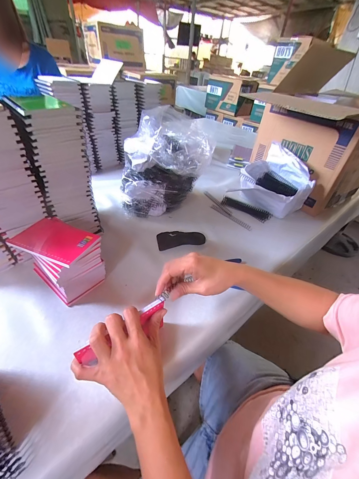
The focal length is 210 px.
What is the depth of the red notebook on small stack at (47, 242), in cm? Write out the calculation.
Edge pixels: (6, 242), (99, 236)
Real size ≈ 16.6 cm
Apparent size = √((99 − 6)² + (242 − 236)²) = 93 px
Distance from the camera = focal length × real size / apparent size = 210 × 16.6 / 93 = 37.5 cm
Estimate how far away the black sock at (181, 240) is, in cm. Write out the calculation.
Edge pixels: (157, 242), (204, 235)
Real size ≈ 12.3 cm
Apparent size = √((204 − 157)² + (242 − 235)²) = 48 px
Distance from the camera = focal length × real size / apparent size = 210 × 12.3 / 48 = 53.8 cm
